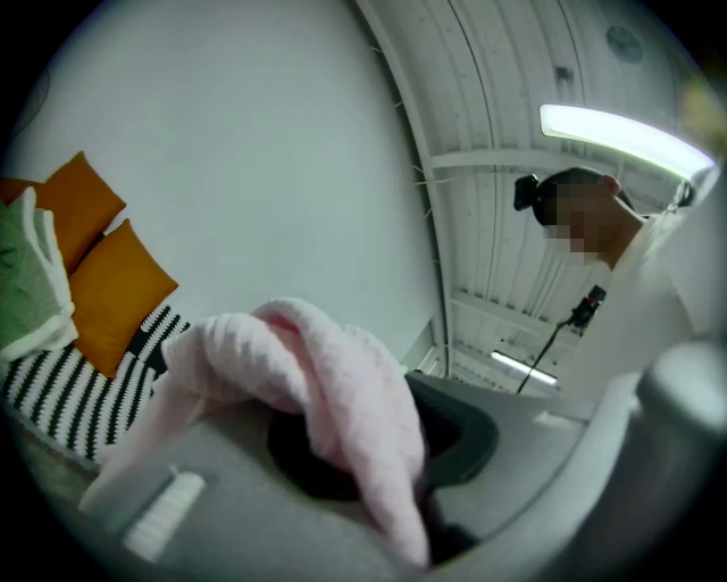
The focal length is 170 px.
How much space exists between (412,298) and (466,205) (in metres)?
1.30

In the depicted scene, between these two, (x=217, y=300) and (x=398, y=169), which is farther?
(x=398, y=169)

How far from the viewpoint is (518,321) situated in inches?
77.68

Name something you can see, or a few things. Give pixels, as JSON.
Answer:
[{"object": "cloth", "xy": [331, 387]}]

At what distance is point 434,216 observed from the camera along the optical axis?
1.77 meters

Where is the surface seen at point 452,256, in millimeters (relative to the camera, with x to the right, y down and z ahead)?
(1166, -467, 2221)

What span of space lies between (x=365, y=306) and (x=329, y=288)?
1.521 feet

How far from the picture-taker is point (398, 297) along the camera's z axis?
200.0 centimetres

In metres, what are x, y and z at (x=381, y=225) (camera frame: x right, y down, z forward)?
(0.112, -0.573, 1.471)

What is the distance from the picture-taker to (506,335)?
8.456ft

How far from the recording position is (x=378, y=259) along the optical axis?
5.213 ft

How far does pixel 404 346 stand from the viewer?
2.55 metres

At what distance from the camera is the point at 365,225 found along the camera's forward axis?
1.36m

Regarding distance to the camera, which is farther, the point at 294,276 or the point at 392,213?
the point at 392,213

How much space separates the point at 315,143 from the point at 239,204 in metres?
0.61

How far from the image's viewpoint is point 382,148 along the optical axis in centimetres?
120.3

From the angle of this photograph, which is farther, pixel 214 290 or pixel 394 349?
pixel 394 349

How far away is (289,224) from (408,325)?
200.1 centimetres
